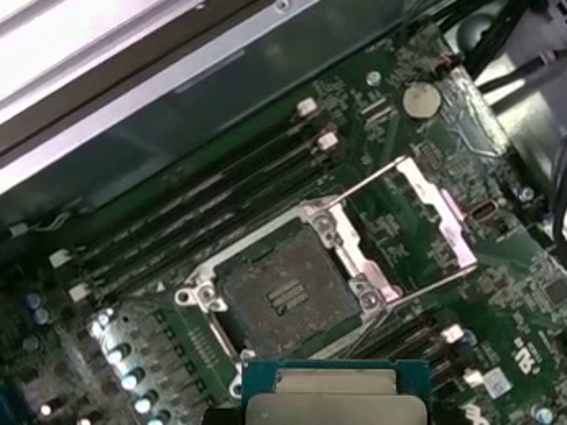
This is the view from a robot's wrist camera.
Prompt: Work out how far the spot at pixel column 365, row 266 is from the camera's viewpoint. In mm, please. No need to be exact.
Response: 332

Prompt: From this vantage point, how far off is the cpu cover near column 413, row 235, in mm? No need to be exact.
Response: 342

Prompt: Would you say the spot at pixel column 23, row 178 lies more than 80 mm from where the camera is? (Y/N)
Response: Y

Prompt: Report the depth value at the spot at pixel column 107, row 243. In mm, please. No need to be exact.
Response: 345

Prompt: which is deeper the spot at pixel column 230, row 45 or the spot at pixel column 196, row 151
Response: spot at pixel column 196, row 151

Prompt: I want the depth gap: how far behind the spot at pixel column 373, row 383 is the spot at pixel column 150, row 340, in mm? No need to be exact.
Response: 174

